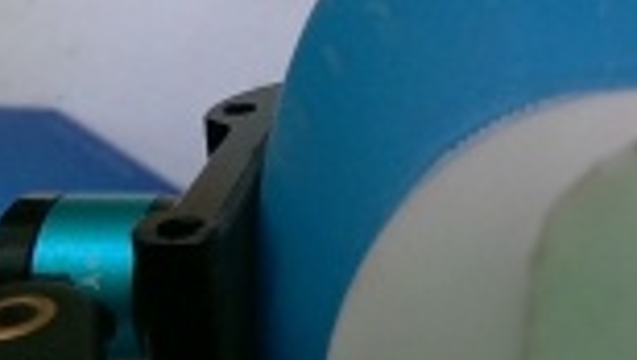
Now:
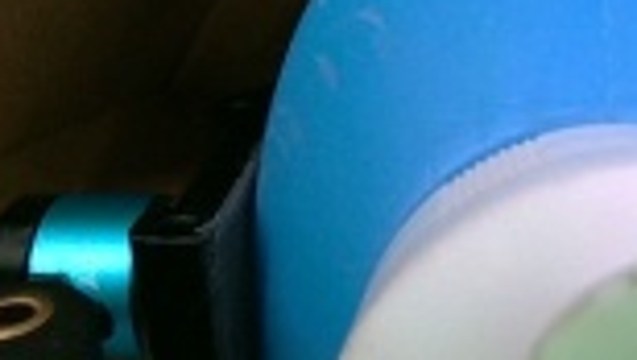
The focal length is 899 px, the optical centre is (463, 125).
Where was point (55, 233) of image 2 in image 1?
on the gripper
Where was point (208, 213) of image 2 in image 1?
on the gripper
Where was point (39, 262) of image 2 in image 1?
on the gripper
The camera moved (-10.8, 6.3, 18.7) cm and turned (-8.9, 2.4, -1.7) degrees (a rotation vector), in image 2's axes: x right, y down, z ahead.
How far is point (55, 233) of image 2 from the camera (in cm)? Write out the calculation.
Match in image 1: it moves with the camera, so can't triangulate
Estimated depth ≈ 8.4 cm
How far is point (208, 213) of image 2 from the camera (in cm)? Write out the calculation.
Match in image 1: it moves with the camera, so can't triangulate
Estimated depth ≈ 8.5 cm
